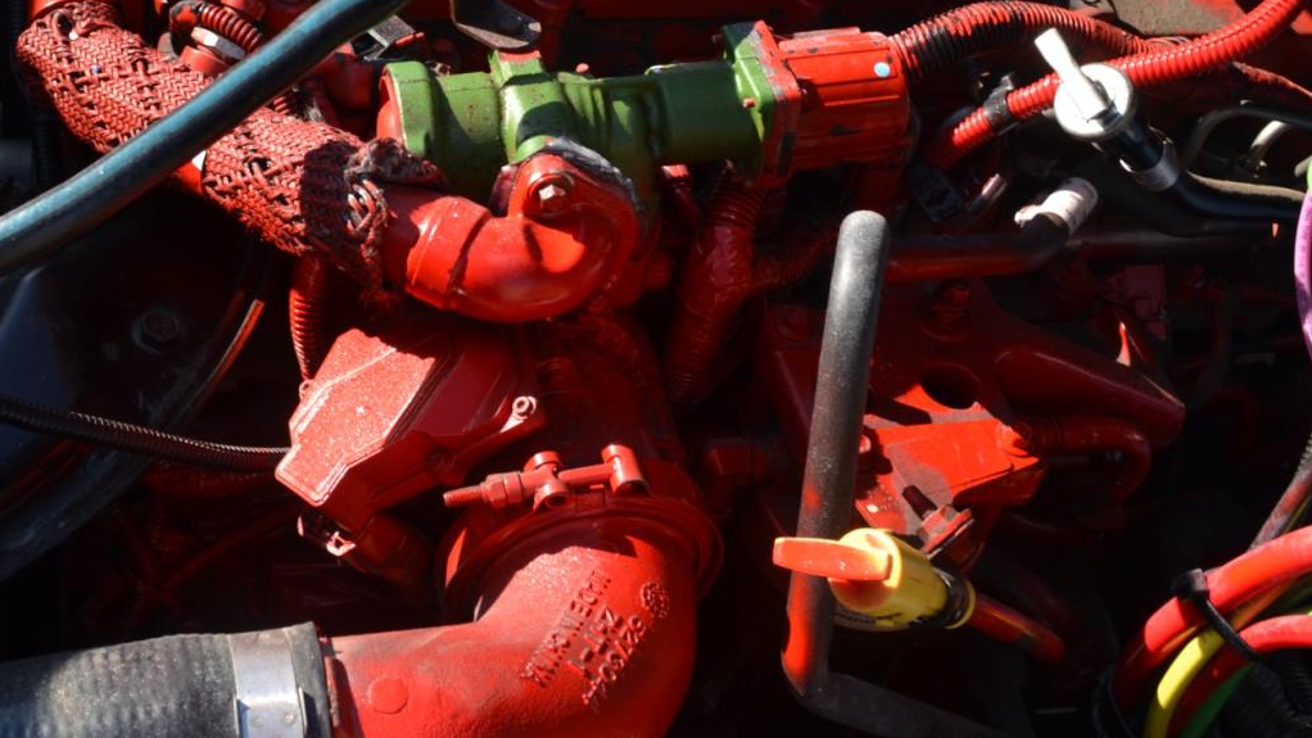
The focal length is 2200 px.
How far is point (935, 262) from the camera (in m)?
1.631
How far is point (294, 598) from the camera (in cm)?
166.2
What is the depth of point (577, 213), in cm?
146.1
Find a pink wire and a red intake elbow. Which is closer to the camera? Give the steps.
Pink wire: pixel (1307, 270), depth ≈ 161.9 cm
Red intake elbow: pixel (515, 245), depth ≈ 144.3 cm
Comparison: 144.3 < 161.9
Closer to the camera: red intake elbow
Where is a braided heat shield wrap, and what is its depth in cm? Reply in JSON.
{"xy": [240, 163], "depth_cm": 149.2}
